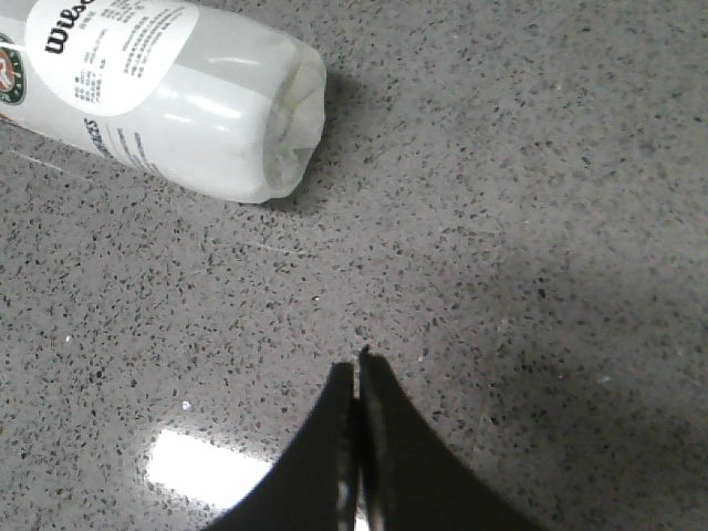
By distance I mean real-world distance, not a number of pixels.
<question>How long would a straight line from pixel (205, 214) to pixel (52, 448) be? Roughly is fine.</question>
<answer>12 cm</answer>
<question>What's the depth of pixel (581, 304) in this frame? Roughly is fine.</question>
<answer>22 cm</answer>
<question>the depth at pixel (52, 448)? Roughly is fine.</question>
<answer>24 cm</answer>
